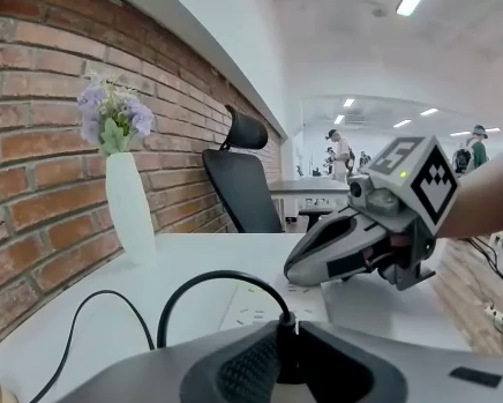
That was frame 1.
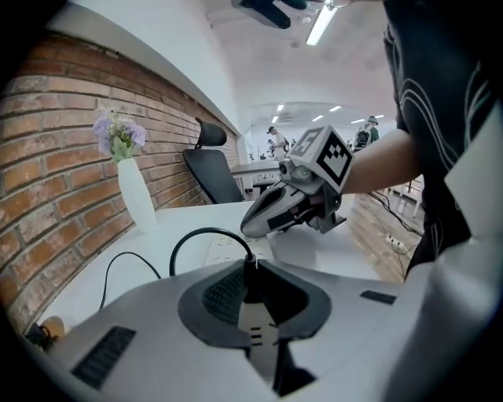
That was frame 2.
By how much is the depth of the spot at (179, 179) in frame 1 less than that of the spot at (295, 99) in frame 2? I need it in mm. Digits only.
1550
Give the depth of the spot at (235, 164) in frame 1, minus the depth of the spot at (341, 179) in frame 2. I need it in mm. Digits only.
706
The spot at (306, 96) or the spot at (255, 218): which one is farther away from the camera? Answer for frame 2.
spot at (306, 96)
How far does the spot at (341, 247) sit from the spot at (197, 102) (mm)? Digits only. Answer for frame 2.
1313
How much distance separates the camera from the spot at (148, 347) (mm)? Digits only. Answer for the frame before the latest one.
135
